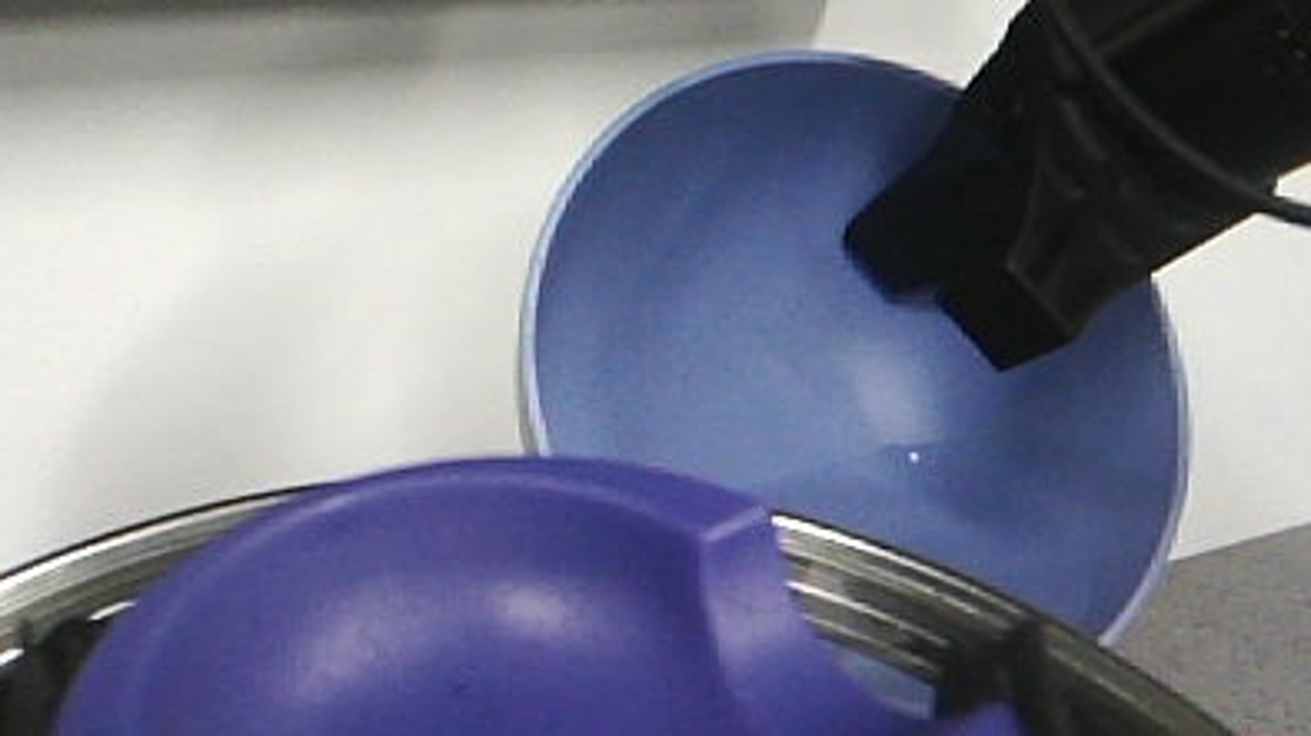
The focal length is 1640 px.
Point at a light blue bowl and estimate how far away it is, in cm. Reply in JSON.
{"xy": [707, 328], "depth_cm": 38.4}
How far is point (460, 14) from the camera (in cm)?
51.4
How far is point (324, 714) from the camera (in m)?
0.104
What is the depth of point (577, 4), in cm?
53.3
